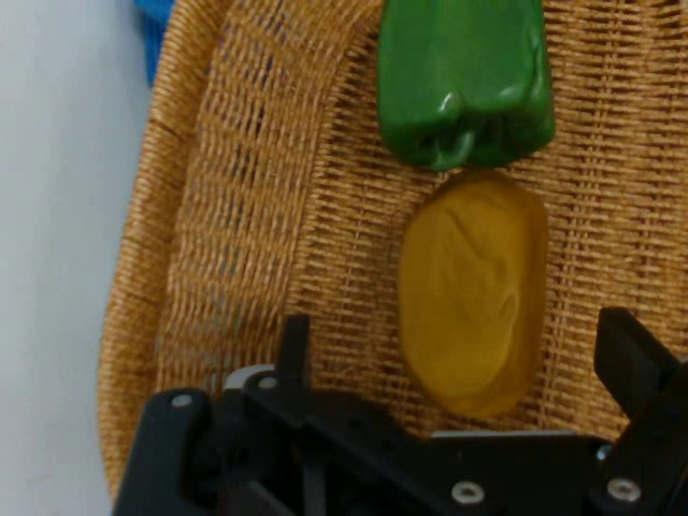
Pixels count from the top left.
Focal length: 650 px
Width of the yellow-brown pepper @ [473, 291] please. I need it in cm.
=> The span of the yellow-brown pepper @ [473, 291] from edge to edge is 5.4 cm.
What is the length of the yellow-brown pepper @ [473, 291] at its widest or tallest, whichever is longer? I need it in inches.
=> The length of the yellow-brown pepper @ [473, 291] is about 3.4 in.
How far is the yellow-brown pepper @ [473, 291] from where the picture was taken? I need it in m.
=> The range from the camera to the yellow-brown pepper @ [473, 291] is 0.218 m.
